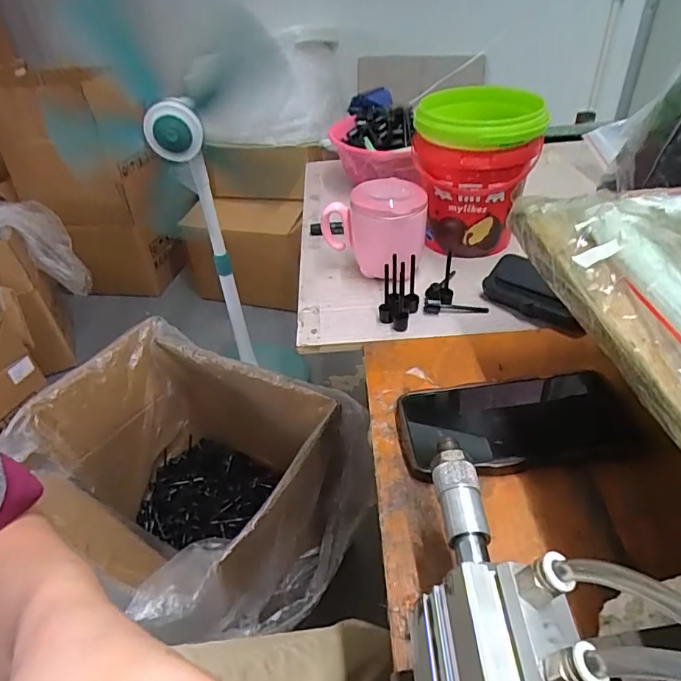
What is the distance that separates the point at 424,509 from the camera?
1.078ft

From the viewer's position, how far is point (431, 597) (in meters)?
0.221

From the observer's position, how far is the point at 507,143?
1.542ft

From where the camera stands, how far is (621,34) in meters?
1.414

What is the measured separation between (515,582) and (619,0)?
1.681 metres

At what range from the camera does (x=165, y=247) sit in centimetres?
178.9

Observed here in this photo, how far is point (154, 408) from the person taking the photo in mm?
1017

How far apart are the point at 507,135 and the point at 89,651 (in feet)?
1.603

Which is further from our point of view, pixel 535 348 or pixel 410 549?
pixel 535 348

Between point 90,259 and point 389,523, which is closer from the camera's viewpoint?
point 389,523

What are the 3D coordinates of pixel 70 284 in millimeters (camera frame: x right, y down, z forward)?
(-847, -175, 1544)

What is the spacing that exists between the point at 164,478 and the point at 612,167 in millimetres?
993

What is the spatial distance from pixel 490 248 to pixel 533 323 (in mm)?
131

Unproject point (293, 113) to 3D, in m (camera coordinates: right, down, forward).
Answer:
(-0.137, -0.668, 1.446)

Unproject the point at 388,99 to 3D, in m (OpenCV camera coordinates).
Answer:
(0.077, -0.387, 0.788)

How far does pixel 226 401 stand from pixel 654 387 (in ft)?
2.901

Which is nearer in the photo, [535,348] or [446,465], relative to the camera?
[446,465]

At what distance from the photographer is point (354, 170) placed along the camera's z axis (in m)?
0.695

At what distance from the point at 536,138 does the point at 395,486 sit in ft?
1.177

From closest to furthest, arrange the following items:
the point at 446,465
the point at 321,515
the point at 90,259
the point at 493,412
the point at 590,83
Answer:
the point at 446,465, the point at 493,412, the point at 321,515, the point at 590,83, the point at 90,259

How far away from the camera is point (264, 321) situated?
1.740 meters

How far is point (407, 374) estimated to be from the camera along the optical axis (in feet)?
1.403

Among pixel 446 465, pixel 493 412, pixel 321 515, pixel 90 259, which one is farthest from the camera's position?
pixel 90 259
